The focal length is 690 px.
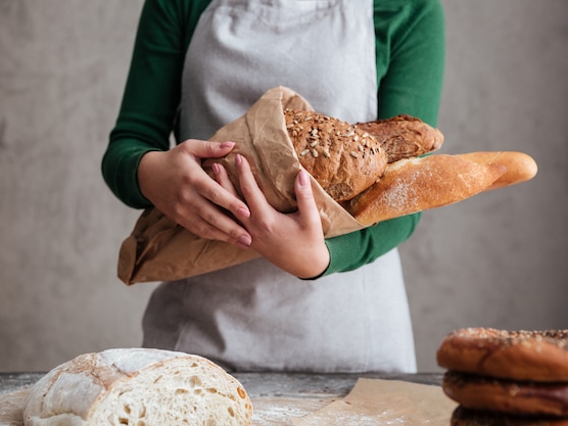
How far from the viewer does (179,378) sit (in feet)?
3.14

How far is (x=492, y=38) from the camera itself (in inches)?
101

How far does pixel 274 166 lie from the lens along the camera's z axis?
3.31 ft

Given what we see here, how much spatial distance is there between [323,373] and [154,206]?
1.44 feet

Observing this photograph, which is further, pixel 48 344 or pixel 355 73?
pixel 48 344

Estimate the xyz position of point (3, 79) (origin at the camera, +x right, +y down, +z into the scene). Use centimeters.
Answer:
(-99, -47, 247)

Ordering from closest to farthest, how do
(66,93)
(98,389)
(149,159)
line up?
(98,389)
(149,159)
(66,93)

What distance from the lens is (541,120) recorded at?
2.52m

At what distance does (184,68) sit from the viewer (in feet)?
4.47

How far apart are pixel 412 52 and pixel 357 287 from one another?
0.47 meters

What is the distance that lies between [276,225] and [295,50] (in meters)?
0.44

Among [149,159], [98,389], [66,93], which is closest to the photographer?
[98,389]

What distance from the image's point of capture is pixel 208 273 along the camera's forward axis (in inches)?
51.6

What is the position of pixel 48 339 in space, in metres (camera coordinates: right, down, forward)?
(-0.85, 0.46, 2.51)

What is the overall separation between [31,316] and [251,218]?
174 centimetres

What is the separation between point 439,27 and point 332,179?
21.5 inches

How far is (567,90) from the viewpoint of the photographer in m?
2.51

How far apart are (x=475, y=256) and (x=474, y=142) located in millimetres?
425

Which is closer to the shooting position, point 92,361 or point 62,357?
point 92,361

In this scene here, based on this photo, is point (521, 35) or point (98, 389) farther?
point (521, 35)

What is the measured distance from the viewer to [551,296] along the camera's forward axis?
2537 millimetres

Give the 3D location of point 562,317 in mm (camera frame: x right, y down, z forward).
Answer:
(1022, 382, 2534)

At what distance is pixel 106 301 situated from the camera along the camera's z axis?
2543mm
